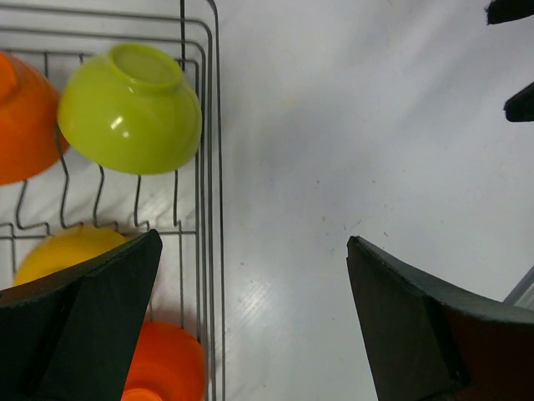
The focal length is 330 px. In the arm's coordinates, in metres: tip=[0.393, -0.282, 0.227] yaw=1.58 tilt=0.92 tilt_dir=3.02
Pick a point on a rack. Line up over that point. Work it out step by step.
Rack: pixel (189, 231)
Where the gripper would land: (230, 223)
Offset right in the picture ~ -0.043 m
Offset up in the picture ~ -0.010 m
Picture right, in the arm's axes = (cos(yaw), sin(yaw)) = (cos(1.58), sin(1.58)) = (-0.009, 1.000)
Picture up, in the arm's axes = (-sin(yaw), cos(yaw)) = (-1.000, -0.009)
Move = offset right * picture right + offset up * picture up = -0.043 * (-0.009, 1.000) + (-0.010) * (-1.000, -0.009) = (0.010, -0.043) m
Goal = tip + move = (0.393, -0.282) + (0.010, -0.043) = (0.403, -0.325) m
Length of the move = sqrt(0.010**2 + (-0.043)**2) = 0.044 m
Lined up already (within 0.02 m)? 0.044 >= 0.02, so no
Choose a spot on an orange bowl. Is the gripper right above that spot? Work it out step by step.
Orange bowl: pixel (28, 98)
Where the gripper would land: (230, 223)
Offset right in the picture ~ -0.152 m
Offset up in the picture ~ 0.094 m
Picture right, in the arm's axes = (cos(yaw), sin(yaw)) = (cos(1.58), sin(1.58)) = (-0.009, 1.000)
Picture up, in the arm's axes = (-sin(yaw), cos(yaw)) = (-1.000, -0.009)
Move = offset right * picture right + offset up * picture up = -0.152 * (-0.009, 1.000) + 0.094 * (-1.000, -0.009) = (-0.093, -0.153) m
Goal = tip + move = (0.393, -0.282) + (-0.093, -0.153) = (0.300, -0.435) m
Length of the move = sqrt((-0.093)**2 + (-0.153)**2) = 0.179 m
Lined up (within 0.02 m)? 0.179 >= 0.02, so no
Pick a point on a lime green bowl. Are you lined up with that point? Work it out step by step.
Lime green bowl: pixel (128, 112)
Where the gripper would land: (230, 223)
Offset right in the picture ~ -0.077 m
Offset up in the picture ~ 0.082 m
Picture right, in the arm's axes = (cos(yaw), sin(yaw)) = (cos(1.58), sin(1.58)) = (-0.009, 1.000)
Picture up, in the arm's axes = (-sin(yaw), cos(yaw)) = (-1.000, -0.009)
Move = offset right * picture right + offset up * picture up = -0.077 * (-0.009, 1.000) + 0.082 * (-1.000, -0.009) = (-0.081, -0.078) m
Goal = tip + move = (0.393, -0.282) + (-0.081, -0.078) = (0.312, -0.360) m
Length of the move = sqrt((-0.081)**2 + (-0.078)**2) = 0.112 m
Lined up (within 0.02 m)? 0.112 >= 0.02, so no
